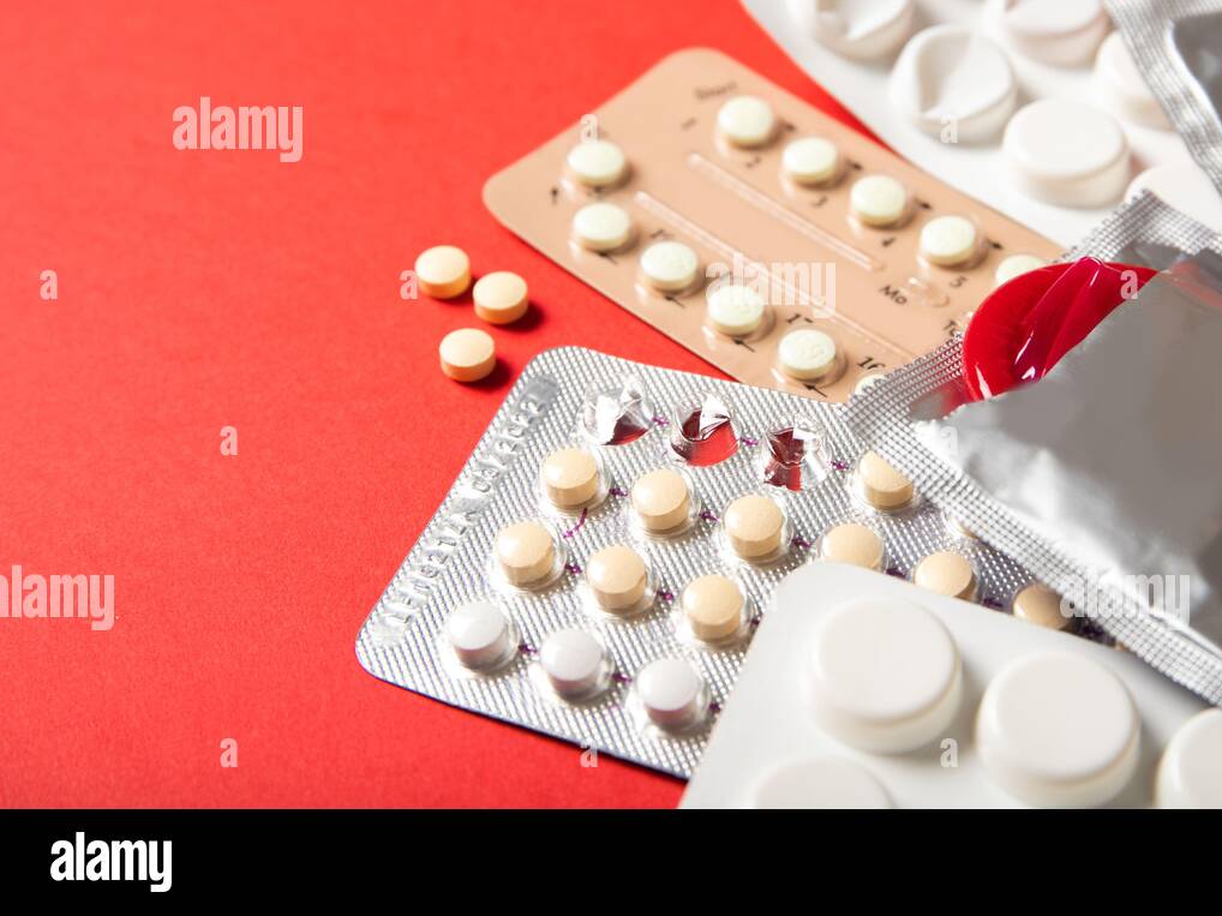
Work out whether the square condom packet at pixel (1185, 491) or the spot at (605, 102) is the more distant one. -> Looks like the spot at (605, 102).
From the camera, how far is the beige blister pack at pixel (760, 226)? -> The depth is 29.5 cm.
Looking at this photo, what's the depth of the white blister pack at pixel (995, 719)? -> Roughly 22.6 cm.
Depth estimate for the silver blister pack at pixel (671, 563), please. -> 25.5 cm.
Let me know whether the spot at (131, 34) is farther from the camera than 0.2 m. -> yes
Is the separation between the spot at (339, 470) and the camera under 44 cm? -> yes
